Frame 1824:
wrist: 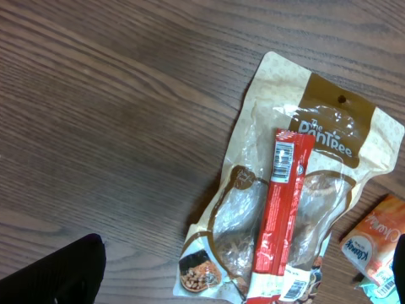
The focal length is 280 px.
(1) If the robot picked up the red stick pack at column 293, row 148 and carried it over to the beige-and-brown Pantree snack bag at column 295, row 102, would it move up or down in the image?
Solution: Up.
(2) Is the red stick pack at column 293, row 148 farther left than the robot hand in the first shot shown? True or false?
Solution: False.
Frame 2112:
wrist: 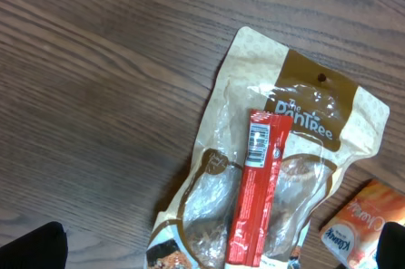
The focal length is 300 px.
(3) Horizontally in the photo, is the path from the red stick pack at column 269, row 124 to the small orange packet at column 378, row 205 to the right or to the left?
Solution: Right.
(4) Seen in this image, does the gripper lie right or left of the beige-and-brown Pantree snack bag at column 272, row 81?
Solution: Left.
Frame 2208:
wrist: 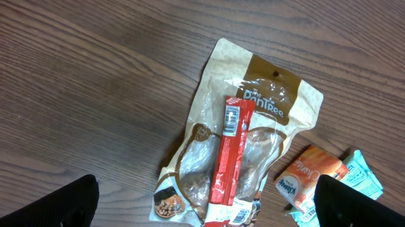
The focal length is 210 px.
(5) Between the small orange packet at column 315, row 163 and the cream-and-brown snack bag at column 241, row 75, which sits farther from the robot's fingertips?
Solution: The small orange packet.
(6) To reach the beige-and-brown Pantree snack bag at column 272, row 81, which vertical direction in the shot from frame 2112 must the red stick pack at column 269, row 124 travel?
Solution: Up.
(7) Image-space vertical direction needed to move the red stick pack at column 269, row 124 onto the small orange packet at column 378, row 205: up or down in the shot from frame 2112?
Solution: Down.
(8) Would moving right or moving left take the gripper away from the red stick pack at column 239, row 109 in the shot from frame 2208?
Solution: Left.
